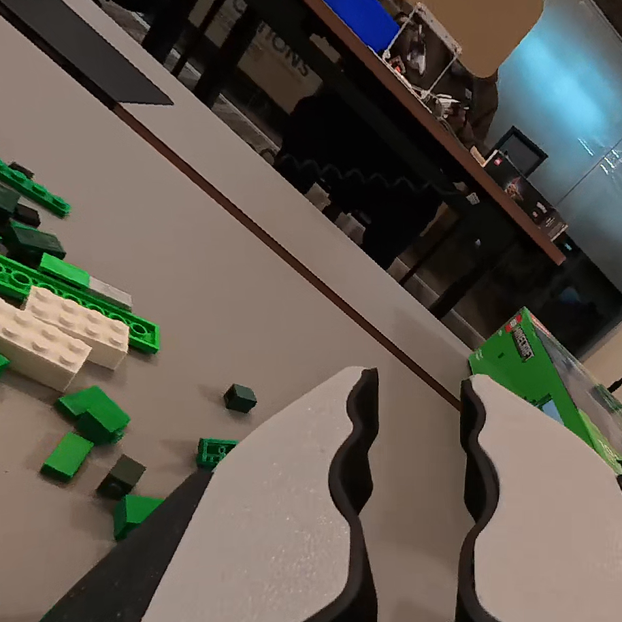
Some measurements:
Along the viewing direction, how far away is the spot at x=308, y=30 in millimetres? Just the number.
1659
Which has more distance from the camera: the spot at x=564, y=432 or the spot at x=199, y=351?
spot at x=199, y=351
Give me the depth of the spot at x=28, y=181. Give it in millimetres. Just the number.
275
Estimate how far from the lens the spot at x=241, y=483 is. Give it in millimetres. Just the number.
91
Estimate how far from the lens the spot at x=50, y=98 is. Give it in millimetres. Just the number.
363
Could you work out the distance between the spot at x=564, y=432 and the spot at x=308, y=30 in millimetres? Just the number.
1721
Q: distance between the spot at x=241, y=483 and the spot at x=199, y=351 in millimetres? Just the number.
172
